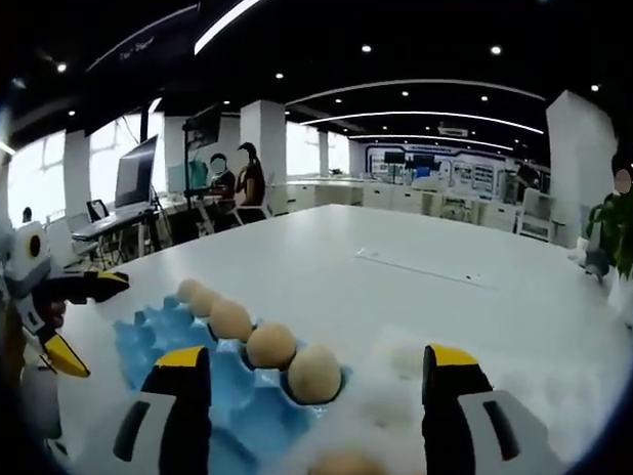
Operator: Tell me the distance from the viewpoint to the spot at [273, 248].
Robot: The distance between the lens and the spot at [273, 248] is 51.0 centimeters.
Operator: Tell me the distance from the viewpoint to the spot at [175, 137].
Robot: The distance between the lens and the spot at [175, 137] is 356.8 centimeters.
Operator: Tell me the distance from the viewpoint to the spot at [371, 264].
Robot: The distance between the lens and the spot at [371, 264] is 41.3 centimeters.
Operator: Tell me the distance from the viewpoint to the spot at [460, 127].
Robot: The distance between the lens and the spot at [460, 127] is 459.8 centimeters.
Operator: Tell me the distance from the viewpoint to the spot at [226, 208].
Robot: The distance between the lens and the spot at [226, 208] is 218.7 centimeters.
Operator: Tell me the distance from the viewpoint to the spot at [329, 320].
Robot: The distance between the lens and the spot at [329, 320] is 25.2 centimeters.
